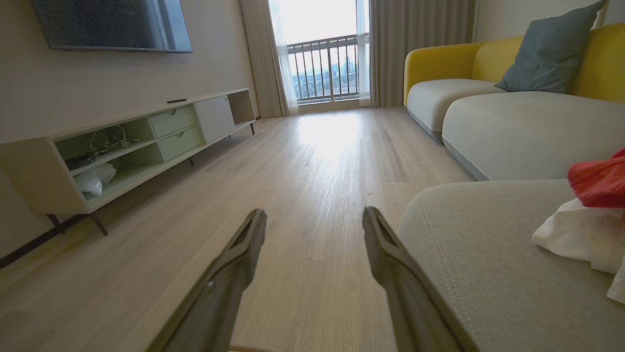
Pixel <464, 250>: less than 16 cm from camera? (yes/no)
No
